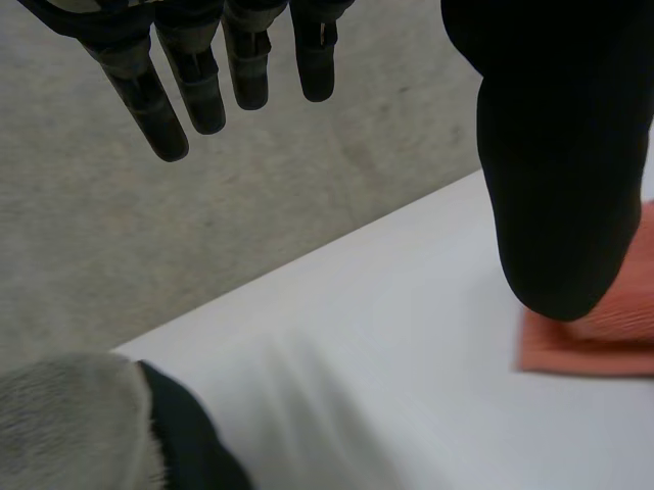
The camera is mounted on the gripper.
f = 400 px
which is deeper the spot at <468, 90> or the spot at <368, 476>
Answer in a sentence. -> The farther one is the spot at <468, 90>.
How far from the camera would you say the spot at <176, 280> is? Tell me briefly. -> 536 mm, roughly.
Checking: how far is the spot at <399, 57> from my camera right now? Answer in a sentence. -> Its depth is about 583 mm.
Find the depth of the spot at <20, 38>. Tell me briefly. -> Somewhere near 423 mm.
I'd like the distance from the camera to the spot at <121, 229>. Tell me briefly. -> Looks like 497 mm.
How far into the scene is the spot at <107, 129>, counting from the camera? Answer in a sentence. -> That's 469 mm.
